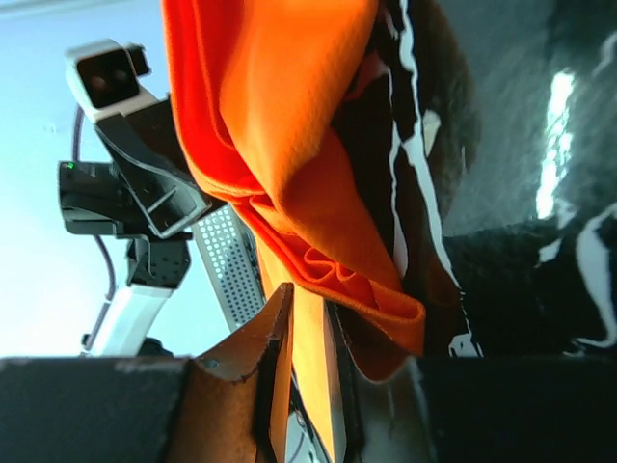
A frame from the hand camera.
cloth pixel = <280, 105>
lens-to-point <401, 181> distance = 8.0 cm.
